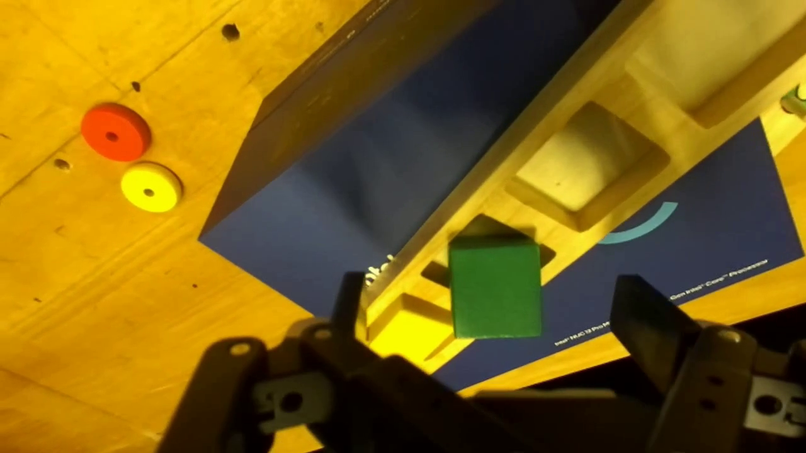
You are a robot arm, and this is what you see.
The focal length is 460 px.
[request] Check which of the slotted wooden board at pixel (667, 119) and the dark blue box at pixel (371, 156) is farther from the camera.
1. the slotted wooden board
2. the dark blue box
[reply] 2
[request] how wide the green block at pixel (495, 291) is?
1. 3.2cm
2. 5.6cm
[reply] 1
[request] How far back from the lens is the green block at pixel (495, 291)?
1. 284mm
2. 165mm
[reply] 2
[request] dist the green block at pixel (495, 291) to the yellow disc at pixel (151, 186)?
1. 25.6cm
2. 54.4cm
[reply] 1
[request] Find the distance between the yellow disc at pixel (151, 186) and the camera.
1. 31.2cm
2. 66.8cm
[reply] 1
